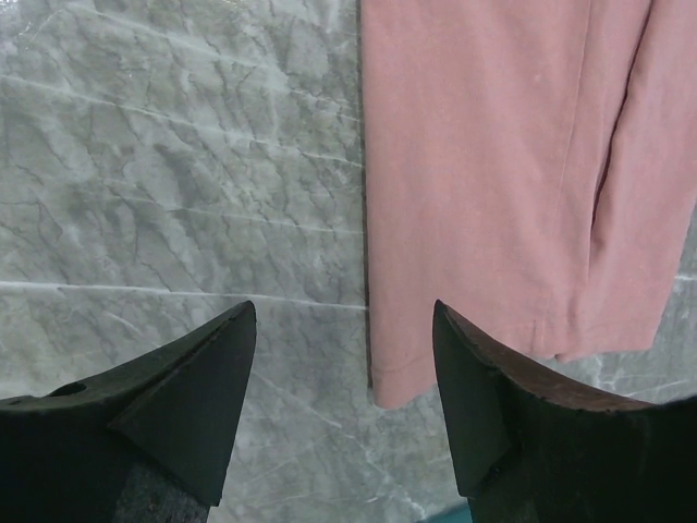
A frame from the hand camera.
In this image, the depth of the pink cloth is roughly 23.1 centimeters.
